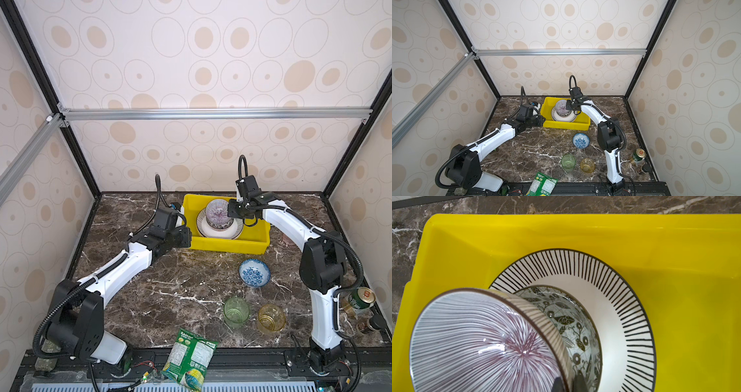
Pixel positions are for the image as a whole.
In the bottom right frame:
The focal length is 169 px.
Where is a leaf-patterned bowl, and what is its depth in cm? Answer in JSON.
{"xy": [571, 328], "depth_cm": 18.6}
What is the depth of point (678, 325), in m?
0.193
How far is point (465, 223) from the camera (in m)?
0.185
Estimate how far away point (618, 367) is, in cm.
17.3
